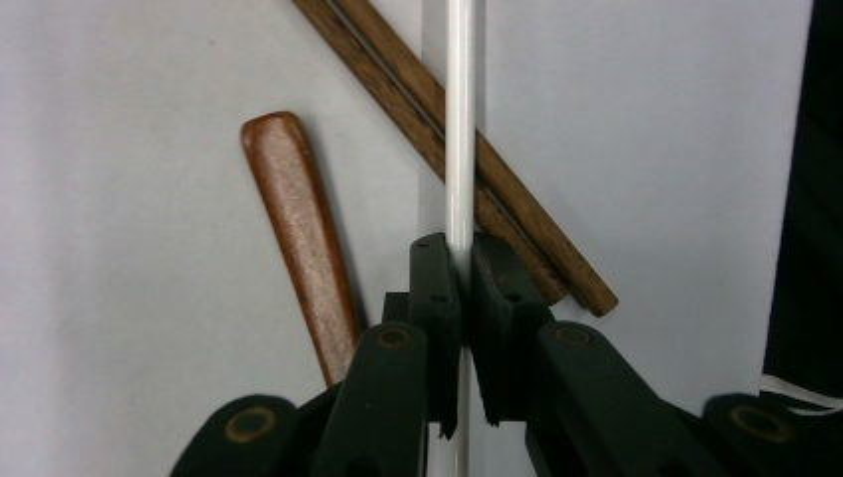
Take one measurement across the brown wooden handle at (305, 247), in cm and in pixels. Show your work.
True size ≈ 1.4 cm
Edges: (283, 255), (335, 237)
Size in the image = √((335 − 283)² + (255 − 237)²) = 55 px
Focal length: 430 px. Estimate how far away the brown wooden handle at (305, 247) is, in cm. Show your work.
Depth = focal length × true size / size in the image = 430 × 1.4 / 55 = 10.9 cm
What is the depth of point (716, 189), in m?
0.11
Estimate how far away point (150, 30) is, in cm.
10.8
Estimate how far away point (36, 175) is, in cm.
11.4
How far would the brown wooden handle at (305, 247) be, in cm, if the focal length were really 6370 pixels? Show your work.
Depth = focal length × true size / size in the image = 6370 × 1.4 / 55 = 162.1 cm
